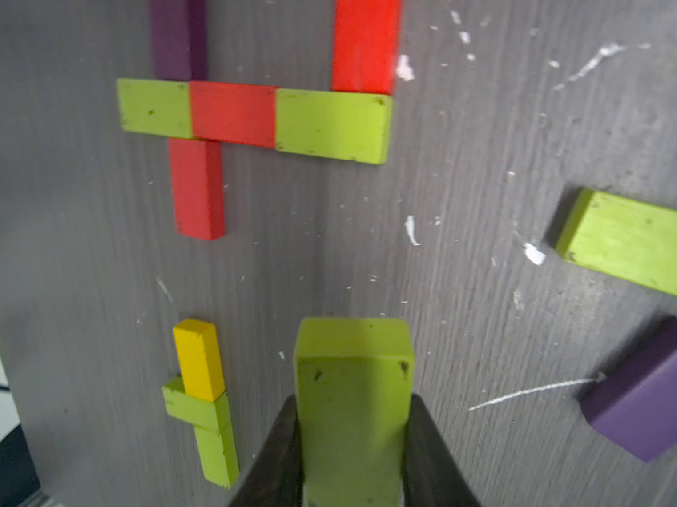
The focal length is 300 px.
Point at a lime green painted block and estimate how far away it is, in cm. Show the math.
Pixel: (329, 124)
Opposite edges: (276, 121), (389, 130)
Apparent size = √((389 - 276)² + (130 - 121)²) = 113 px
True size ≈ 6.0 cm
Depth = focal length × true size / apparent size = 300 × 6.0 / 113 = 15.9 cm
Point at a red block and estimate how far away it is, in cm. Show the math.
Pixel: (195, 155)
Opposite edges: (173, 190), (222, 186)
Apparent size = √((222 - 173)² + (190 - 186)²) = 49 px
True size ≈ 3.2 cm
Depth = focal length × true size / apparent size = 300 × 3.2 / 49 = 19.6 cm
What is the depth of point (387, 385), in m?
0.074
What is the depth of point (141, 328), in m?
0.276
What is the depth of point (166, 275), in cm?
24.4
